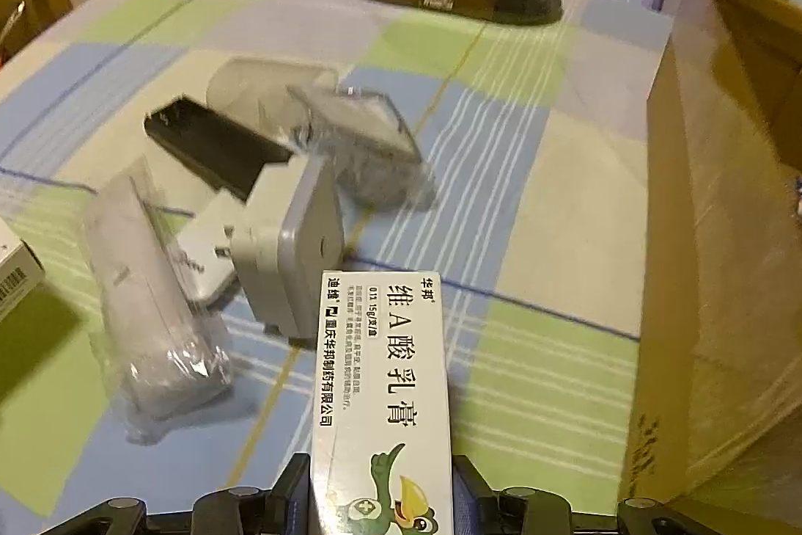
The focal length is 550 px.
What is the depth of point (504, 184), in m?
0.30
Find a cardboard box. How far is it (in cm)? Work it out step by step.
Position in the image: (380, 463)
Endpoints: (312, 445), (449, 445)
Size in pixels = 449 - 312 = 137 px
Real size: about 3.4 cm
Distance = focal length * real size / size in pixels = 550 * 3.4 / 137 = 13.6 cm
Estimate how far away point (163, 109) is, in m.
0.32
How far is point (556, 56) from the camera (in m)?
0.39
